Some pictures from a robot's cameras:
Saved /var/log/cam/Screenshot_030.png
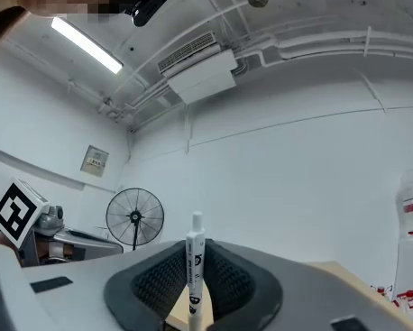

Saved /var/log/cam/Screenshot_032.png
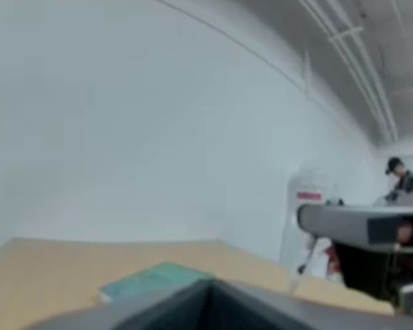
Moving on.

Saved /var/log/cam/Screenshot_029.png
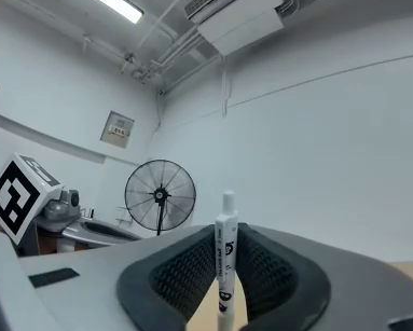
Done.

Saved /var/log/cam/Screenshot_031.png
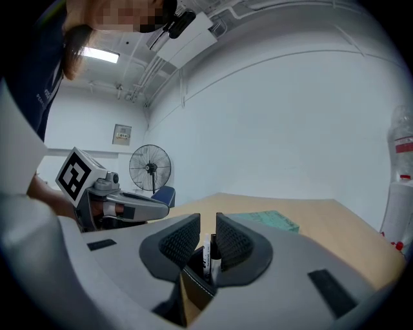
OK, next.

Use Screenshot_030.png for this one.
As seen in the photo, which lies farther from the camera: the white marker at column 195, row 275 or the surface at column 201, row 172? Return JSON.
{"answer": "surface at column 201, row 172"}
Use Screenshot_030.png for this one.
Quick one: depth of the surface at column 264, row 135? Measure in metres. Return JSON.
{"answer_m": 1.42}
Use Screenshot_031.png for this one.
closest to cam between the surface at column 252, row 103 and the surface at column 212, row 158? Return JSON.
{"answer": "surface at column 252, row 103"}
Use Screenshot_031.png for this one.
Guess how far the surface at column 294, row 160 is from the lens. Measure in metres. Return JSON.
{"answer_m": 0.56}
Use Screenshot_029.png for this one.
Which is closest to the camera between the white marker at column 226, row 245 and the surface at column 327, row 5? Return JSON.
{"answer": "white marker at column 226, row 245"}
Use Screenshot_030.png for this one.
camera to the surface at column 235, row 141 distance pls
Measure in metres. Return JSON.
{"answer_m": 1.57}
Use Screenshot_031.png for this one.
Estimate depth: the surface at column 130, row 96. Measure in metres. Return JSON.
{"answer_m": 1.88}
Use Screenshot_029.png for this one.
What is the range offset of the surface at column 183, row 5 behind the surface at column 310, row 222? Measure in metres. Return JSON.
{"answer_m": 0.56}
